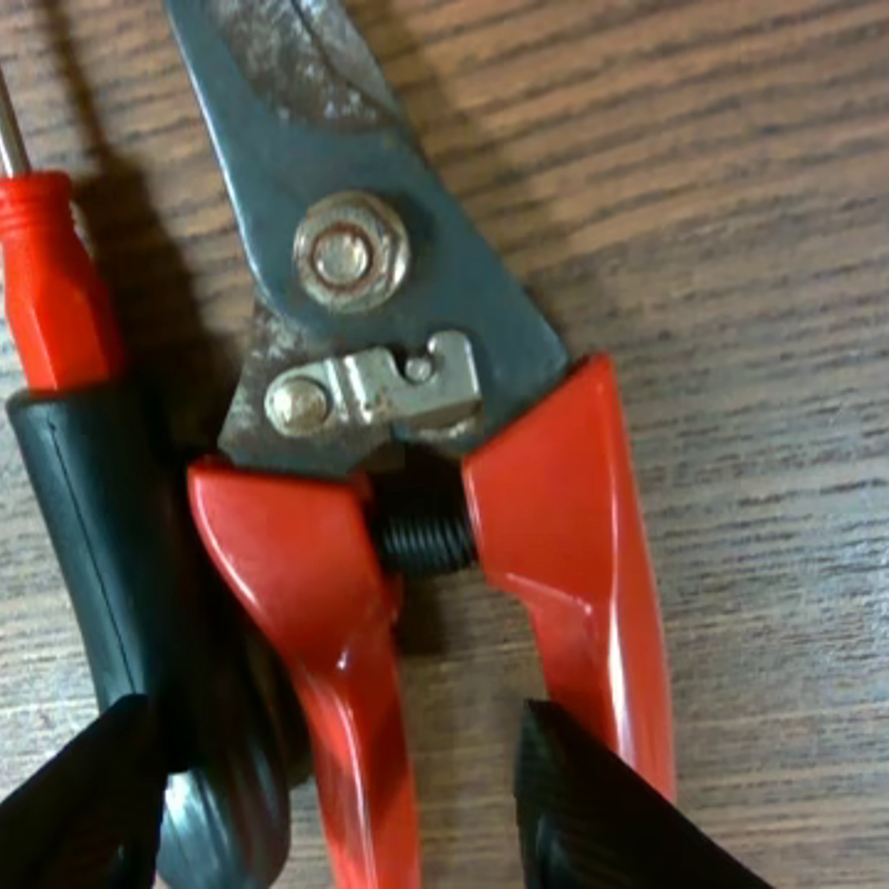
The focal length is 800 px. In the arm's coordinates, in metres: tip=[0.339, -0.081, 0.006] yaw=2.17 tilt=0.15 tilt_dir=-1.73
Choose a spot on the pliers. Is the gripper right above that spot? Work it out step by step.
Pliers: at (408, 349)
Spot straight below the gripper: (337, 732)
Gap right in the image: about 0.007 m
Gap up in the image: about 0.045 m
Image right, in the arm's axes = (cos(yaw), sin(yaw)) = (cos(2.17), sin(2.17)) = (-0.564, 0.826)
Image up, in the arm's axes = (-sin(yaw), cos(yaw)) = (-0.826, -0.564)
Move = gap right * image right + gap up * image up = 0.007 * (-0.564, 0.826) + 0.045 * (-0.826, -0.564) = (-0.041, -0.020) m
Target = tip + move = (0.339, -0.081) + (-0.041, -0.020) = (0.298, -0.101) m
Distance to move = sqrt((-0.041)^2 + (-0.020)^2) = 0.046 m
Lined up (within 0.02 m)? 0.046 >= 0.02, so no
